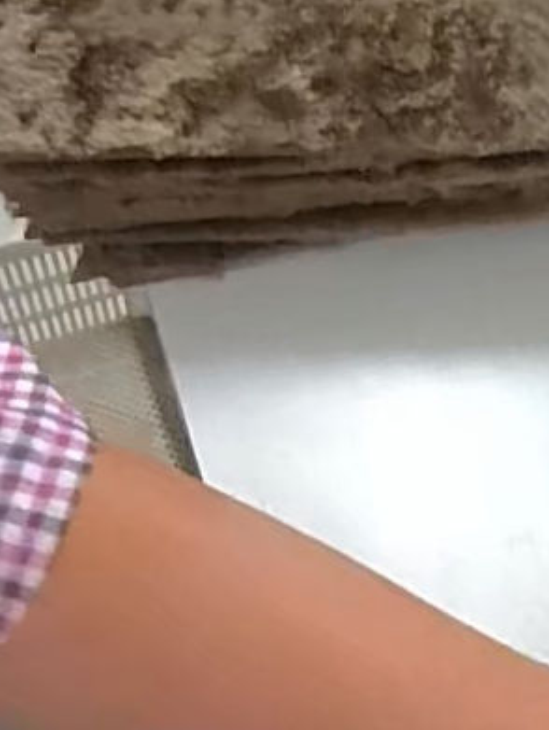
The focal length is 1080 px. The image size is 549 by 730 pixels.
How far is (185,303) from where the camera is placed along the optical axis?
0.464 m

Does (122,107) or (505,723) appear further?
(122,107)

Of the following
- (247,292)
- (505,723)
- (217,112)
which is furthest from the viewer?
(247,292)

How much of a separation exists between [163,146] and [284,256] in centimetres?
7.9

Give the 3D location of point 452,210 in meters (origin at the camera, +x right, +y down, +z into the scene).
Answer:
(0.076, -0.066, 0.453)

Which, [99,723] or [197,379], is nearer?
[99,723]

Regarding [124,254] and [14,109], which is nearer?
[14,109]

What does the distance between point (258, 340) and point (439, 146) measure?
0.367ft

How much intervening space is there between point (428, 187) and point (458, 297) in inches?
1.97

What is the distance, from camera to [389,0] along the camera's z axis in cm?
43.5

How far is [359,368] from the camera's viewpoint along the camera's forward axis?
44.9cm

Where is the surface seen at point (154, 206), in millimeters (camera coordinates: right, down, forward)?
(-50, -66, 450)

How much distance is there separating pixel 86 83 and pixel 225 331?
0.381 ft

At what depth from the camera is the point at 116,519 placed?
0.296 meters

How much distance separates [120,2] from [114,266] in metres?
0.111

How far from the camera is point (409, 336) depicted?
454 millimetres

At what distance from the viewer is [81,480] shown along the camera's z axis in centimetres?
30.3

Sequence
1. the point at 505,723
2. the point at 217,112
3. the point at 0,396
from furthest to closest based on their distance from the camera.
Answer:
the point at 217,112, the point at 0,396, the point at 505,723

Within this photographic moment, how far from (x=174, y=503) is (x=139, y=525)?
14mm

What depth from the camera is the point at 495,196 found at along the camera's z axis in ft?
1.469

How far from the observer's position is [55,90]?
1.392 feet

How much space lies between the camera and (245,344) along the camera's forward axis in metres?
0.458

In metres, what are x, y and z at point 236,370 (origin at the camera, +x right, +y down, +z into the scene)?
(-0.016, 0.002, 0.454)
